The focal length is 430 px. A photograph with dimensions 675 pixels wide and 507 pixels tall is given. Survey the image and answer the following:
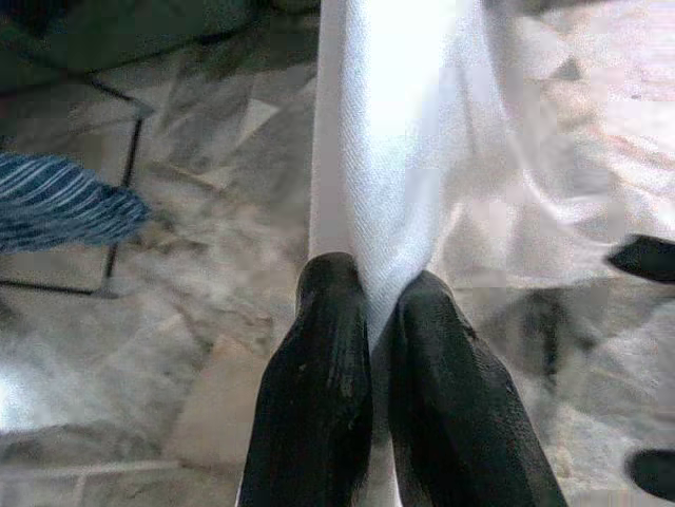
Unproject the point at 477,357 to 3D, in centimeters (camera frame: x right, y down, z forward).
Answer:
(2.0, 1.6, 6.4)

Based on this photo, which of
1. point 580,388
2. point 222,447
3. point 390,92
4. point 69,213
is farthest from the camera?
point 222,447

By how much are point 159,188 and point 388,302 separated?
112.0 cm

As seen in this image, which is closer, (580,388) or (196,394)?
(580,388)

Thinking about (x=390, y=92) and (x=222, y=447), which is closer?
(x=390, y=92)

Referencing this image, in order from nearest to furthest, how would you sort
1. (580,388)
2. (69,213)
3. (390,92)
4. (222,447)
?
(390,92)
(69,213)
(580,388)
(222,447)

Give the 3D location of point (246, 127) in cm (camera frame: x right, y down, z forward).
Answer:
(-22.7, -30.3, 102.4)

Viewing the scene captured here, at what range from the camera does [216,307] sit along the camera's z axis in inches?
36.92

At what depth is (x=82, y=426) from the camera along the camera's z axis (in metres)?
0.977

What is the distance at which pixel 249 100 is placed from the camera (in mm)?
1038

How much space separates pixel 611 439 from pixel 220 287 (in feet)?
2.519

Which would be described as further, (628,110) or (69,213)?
(628,110)

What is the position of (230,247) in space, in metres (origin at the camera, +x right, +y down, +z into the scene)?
(-0.248, -0.014, 0.963)

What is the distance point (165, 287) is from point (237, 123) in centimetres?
43.0

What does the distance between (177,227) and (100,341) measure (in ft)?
1.086

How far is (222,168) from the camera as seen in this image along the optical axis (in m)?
1.023

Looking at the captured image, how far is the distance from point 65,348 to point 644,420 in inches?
47.81

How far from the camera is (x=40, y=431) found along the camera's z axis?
1.014m

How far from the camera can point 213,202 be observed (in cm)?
100.9

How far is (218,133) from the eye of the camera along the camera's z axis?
41.30 inches

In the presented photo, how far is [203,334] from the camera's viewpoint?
36.76 inches

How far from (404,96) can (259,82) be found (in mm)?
1054

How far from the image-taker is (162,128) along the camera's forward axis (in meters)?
1.121
